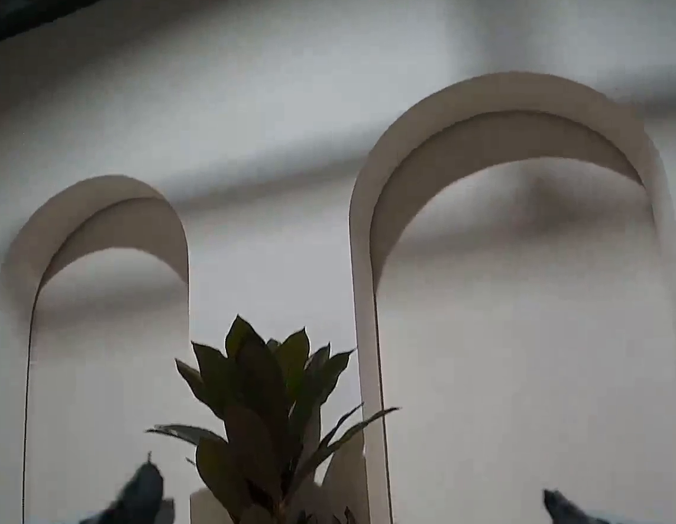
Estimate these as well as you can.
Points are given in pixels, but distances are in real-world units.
A straight line from the spot at pixel (x=471, y=487) to the spot at pixel (x=187, y=446) would be 0.85 m long.
The spot at pixel (x=9, y=196) sits 2.02 m from the camera.
The spot at pixel (x=473, y=367) lies at a distance from the spot at pixel (x=166, y=412) of about 0.94 m.
The nearer to the camera, of the spot at pixel (x=473, y=367) and the spot at pixel (x=166, y=412), is the spot at pixel (x=473, y=367).
The spot at pixel (x=471, y=487) sits 1.40 m from the camera.
The vector from the spot at pixel (x=118, y=164) to the spot at pixel (x=170, y=466) has a length of 0.97 m.
The spot at pixel (x=118, y=164) appears at a camera distance of 1.89 m.
